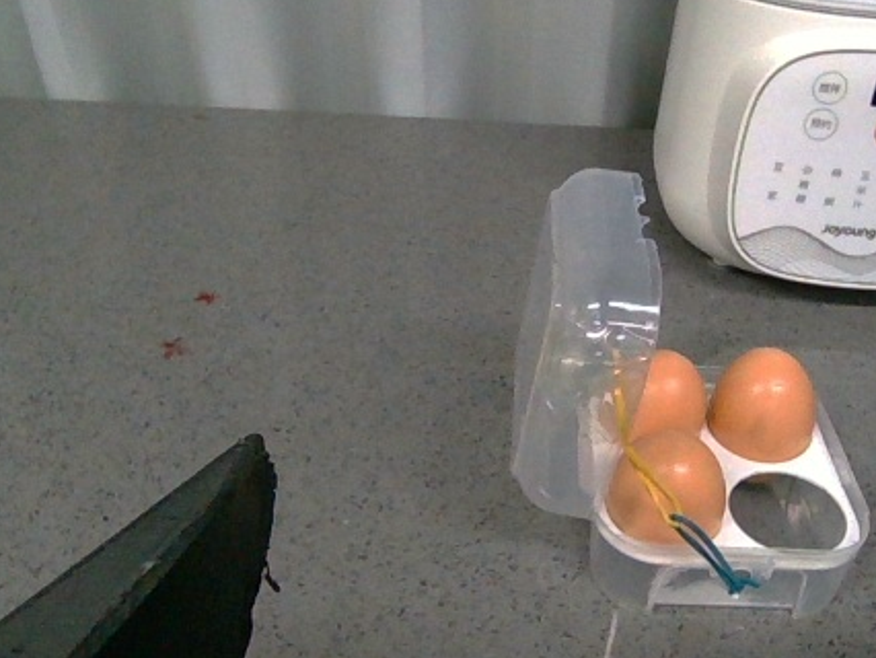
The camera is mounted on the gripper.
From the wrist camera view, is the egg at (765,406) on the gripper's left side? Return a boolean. False
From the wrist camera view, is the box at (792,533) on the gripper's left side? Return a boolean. False
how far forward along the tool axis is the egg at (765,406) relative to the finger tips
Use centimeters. 16.8
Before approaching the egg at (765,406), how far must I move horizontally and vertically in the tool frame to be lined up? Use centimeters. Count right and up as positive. (7.9, -12.1)
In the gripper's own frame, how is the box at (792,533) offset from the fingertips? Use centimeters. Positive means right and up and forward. (8.3, -14.9, 13.1)
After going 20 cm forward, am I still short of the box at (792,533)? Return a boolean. False
